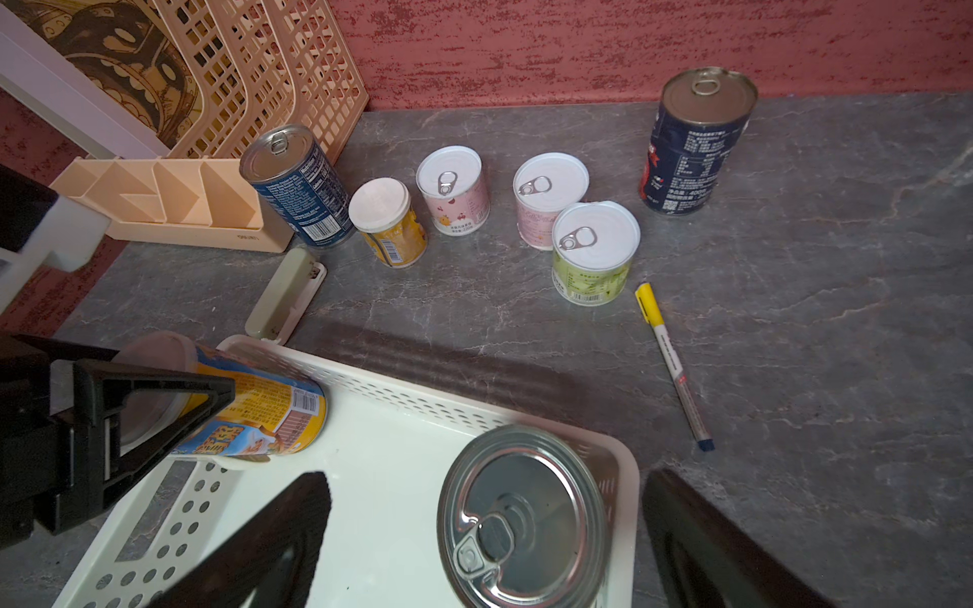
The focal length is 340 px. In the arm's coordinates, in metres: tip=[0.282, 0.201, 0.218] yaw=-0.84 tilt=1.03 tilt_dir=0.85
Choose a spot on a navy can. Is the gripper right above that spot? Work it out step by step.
Navy can: at (707, 102)
Going straight down, the gripper lands at: (520, 508)
Offset right in the picture ~ 0.178 m
Offset up in the picture ~ 0.285 m
Picture right, in the arm's axes = (cos(yaw), sin(yaw)) = (cos(-0.84), sin(-0.84)) = (0.667, -0.745)
Picture up, in the arm's axes = (-sin(yaw), cos(yaw)) = (0.745, 0.667)
Move = offset right * picture right + offset up * picture up = 0.178 * (0.667, -0.745) + 0.285 * (0.745, 0.667) = (0.331, 0.057) m
Target = tip + move = (0.282, 0.201) + (0.331, 0.057) = (0.613, 0.258) m
Length of the move = sqrt(0.331**2 + 0.057**2) = 0.336 m
Lined up (within 0.02 m)? 0.336 >= 0.02, so no
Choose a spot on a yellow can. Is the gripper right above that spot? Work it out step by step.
Yellow can: at (380, 207)
Going straight down, the gripper lands at: (520, 508)
Offset right in the picture ~ -0.133 m
Offset up in the picture ~ 0.253 m
Picture right, in the arm's axes = (cos(yaw), sin(yaw)) = (cos(-0.84), sin(-0.84)) = (0.667, -0.745)
Picture up, in the arm's axes = (-sin(yaw), cos(yaw)) = (0.745, 0.667)
Move = offset right * picture right + offset up * picture up = -0.133 * (0.667, -0.745) + 0.253 * (0.745, 0.667) = (0.100, 0.268) m
Target = tip + move = (0.282, 0.201) + (0.100, 0.268) = (0.382, 0.469) m
Length of the move = sqrt(0.100**2 + 0.268**2) = 0.286 m
Lined up (within 0.02 m)? 0.286 >= 0.02, so no
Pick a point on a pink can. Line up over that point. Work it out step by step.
Pink can: at (451, 182)
Going straight down, the gripper lands at: (520, 508)
Offset right in the picture ~ -0.065 m
Offset up in the picture ~ 0.292 m
Picture right, in the arm's axes = (cos(yaw), sin(yaw)) = (cos(-0.84), sin(-0.84)) = (0.667, -0.745)
Picture up, in the arm's axes = (-sin(yaw), cos(yaw)) = (0.745, 0.667)
Move = offset right * picture right + offset up * picture up = -0.065 * (0.667, -0.745) + 0.292 * (0.745, 0.667) = (0.174, 0.243) m
Target = tip + move = (0.282, 0.201) + (0.174, 0.243) = (0.456, 0.444) m
Length of the move = sqrt(0.174**2 + 0.243**2) = 0.299 m
Already lined up (within 0.02 m)? 0.299 >= 0.02, so no
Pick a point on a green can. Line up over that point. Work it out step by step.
Green can: at (596, 233)
Going straight down, the gripper lands at: (520, 508)
Offset right in the picture ~ 0.074 m
Offset up in the picture ~ 0.202 m
Picture right, in the arm's axes = (cos(yaw), sin(yaw)) = (cos(-0.84), sin(-0.84)) = (0.667, -0.745)
Picture up, in the arm's axes = (-sin(yaw), cos(yaw)) = (0.745, 0.667)
Move = offset right * picture right + offset up * picture up = 0.074 * (0.667, -0.745) + 0.202 * (0.745, 0.667) = (0.200, 0.080) m
Target = tip + move = (0.282, 0.201) + (0.200, 0.080) = (0.482, 0.281) m
Length of the move = sqrt(0.200**2 + 0.080**2) = 0.215 m
Already lined up (within 0.02 m)? 0.215 >= 0.02, so no
